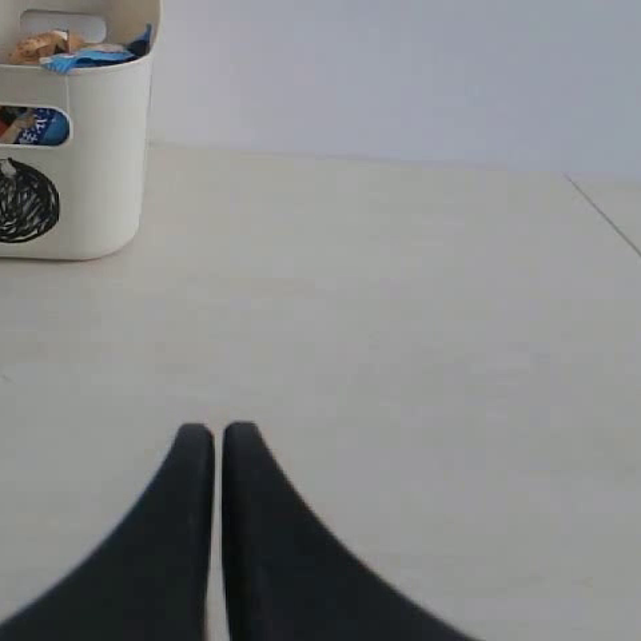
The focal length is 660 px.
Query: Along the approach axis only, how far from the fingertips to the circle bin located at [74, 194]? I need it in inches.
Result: Still 13.1 in.
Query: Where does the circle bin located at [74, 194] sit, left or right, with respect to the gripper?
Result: Left!
